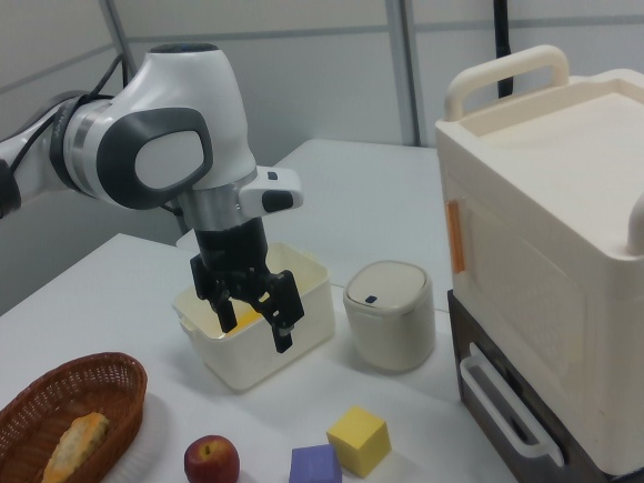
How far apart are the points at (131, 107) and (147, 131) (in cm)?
3.0
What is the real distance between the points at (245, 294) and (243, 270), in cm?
2.9
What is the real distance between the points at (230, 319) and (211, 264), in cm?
12.5
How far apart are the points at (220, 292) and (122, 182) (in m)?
0.228
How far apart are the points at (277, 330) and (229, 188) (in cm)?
17.9
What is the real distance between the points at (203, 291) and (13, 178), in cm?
26.3
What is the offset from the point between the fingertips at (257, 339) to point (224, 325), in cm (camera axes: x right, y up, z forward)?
-4.0, 1.5, 1.6
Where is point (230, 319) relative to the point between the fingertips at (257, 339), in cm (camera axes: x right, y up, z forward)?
-3.4, 2.2, 2.1
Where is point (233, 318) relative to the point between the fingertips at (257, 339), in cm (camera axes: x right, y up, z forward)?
-3.0, 2.3, 2.5
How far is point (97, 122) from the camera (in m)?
0.596
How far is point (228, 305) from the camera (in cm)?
82.5
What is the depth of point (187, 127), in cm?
60.5
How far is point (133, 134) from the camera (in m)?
0.581
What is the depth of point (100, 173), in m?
0.587
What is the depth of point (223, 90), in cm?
63.8
